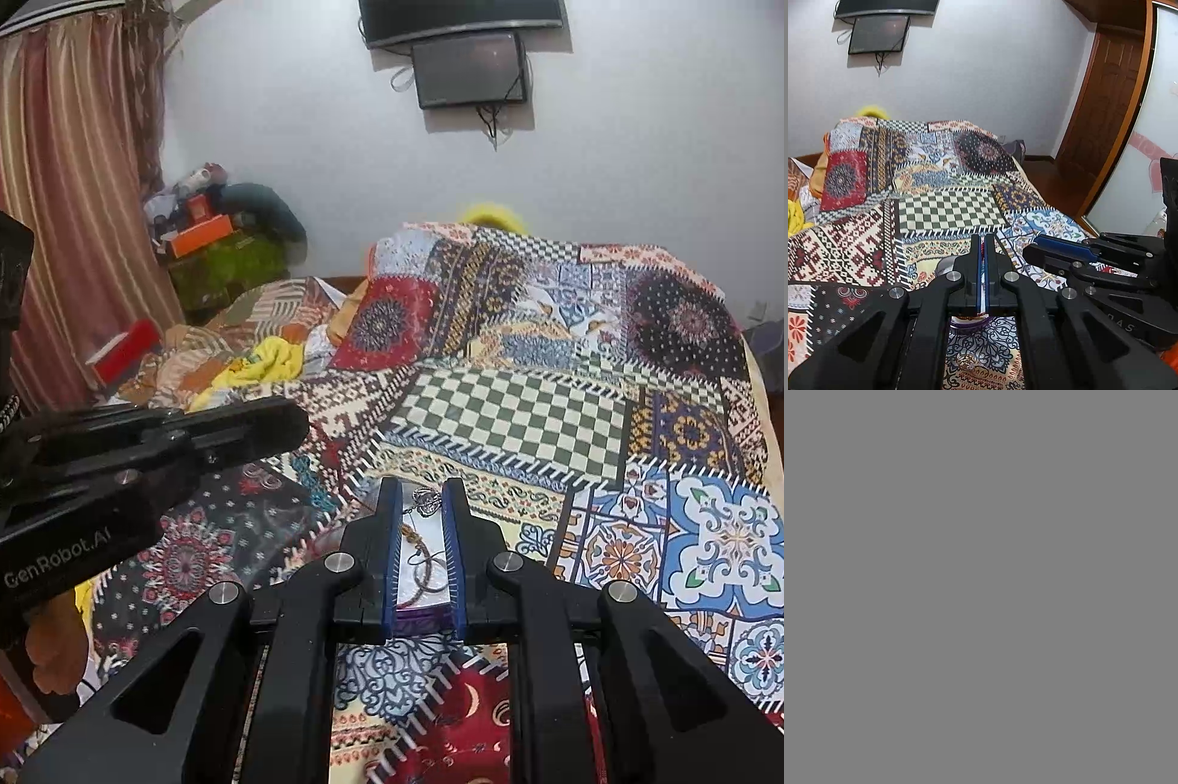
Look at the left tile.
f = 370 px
Comparing the silver pendant located at column 427, row 501 with the red box located at column 123, row 354, the object at greater depth is the red box.
Measured from the camera, the closer of the surface at column 113, row 434 and the patchwork quilt located at column 518, row 415 is the surface at column 113, row 434.
The surface at column 634, row 298 lies at roughly 0.573 m from the camera.
